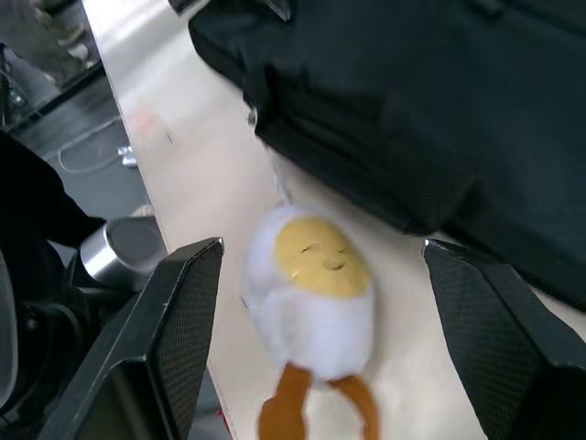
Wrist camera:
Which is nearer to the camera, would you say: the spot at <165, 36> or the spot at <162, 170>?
The spot at <162, 170>.

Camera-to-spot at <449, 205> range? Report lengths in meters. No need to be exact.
0.14 m.

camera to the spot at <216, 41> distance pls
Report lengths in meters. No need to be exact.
0.27 m.

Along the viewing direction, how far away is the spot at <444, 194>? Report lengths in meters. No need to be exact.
0.14 m.

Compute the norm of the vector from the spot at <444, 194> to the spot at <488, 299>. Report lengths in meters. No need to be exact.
0.08 m.

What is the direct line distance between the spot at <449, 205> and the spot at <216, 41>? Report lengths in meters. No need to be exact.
0.22 m.

